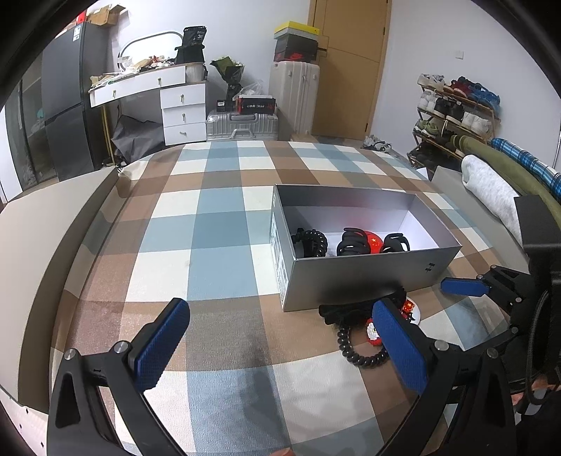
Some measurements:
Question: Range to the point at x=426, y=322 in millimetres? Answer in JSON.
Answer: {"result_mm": 167}

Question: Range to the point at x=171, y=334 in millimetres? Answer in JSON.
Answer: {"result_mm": 83}

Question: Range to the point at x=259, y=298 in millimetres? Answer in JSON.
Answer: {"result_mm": 179}

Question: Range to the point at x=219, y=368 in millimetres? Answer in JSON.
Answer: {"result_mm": 129}

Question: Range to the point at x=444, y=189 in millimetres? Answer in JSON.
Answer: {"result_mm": 411}

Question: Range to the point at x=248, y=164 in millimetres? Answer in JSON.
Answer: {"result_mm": 378}

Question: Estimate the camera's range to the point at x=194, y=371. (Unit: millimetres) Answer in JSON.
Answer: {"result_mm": 125}

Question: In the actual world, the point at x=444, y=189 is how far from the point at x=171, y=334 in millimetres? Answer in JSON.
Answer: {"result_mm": 587}

